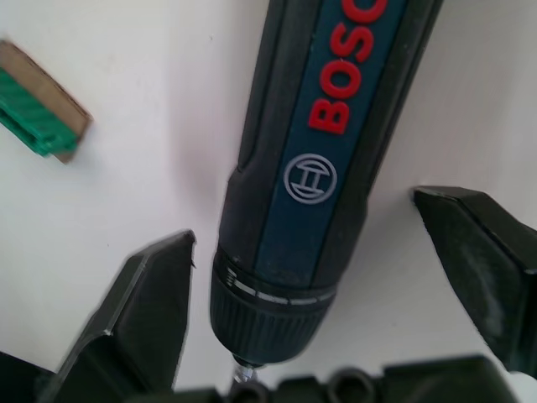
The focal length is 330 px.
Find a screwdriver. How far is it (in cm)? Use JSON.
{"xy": [323, 168], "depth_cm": 7.0}
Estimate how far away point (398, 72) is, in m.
0.065
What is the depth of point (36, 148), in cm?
11.1
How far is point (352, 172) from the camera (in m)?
0.071
